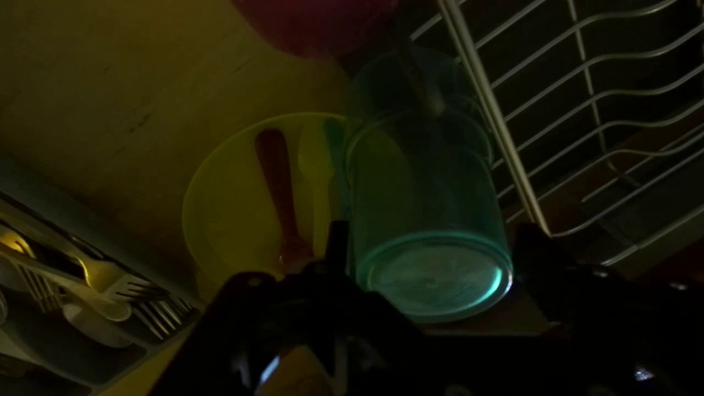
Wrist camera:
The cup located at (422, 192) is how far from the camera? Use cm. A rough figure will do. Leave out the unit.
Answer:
17
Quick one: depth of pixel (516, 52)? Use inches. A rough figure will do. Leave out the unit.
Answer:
10
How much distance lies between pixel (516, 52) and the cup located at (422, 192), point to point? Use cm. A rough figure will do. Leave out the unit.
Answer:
15
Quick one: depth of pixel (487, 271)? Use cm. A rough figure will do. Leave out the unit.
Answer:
16
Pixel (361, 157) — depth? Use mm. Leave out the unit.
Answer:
203
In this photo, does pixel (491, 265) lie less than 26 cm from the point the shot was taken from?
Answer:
Yes.
